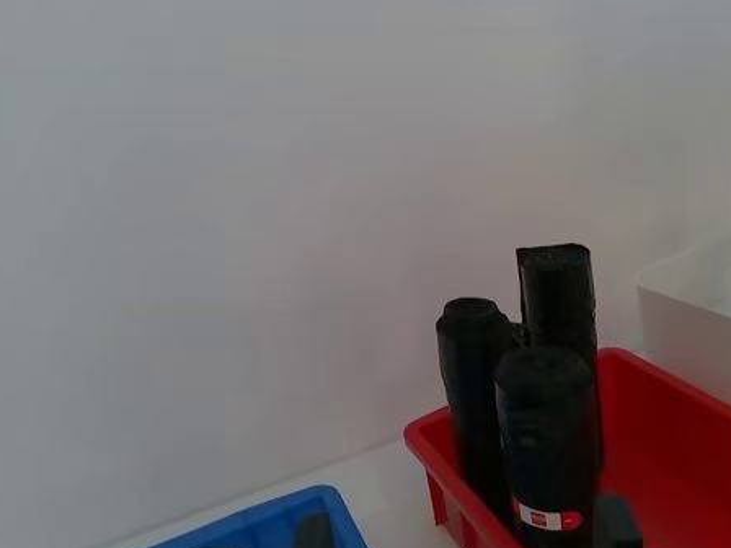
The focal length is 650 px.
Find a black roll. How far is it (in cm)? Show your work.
Location: (544, 384)
Endpoints: (512, 491), (595, 486)
Size in pixels = √((595 - 512)² + (491 - 486)²) = 83 px
Physical size ≈ 3.6 cm
Depth = focal length · physical size / size in pixels = 650 · 3.6 / 83 = 28.2 cm
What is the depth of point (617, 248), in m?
0.566
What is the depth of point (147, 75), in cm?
37.4
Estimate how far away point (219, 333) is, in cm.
43.6
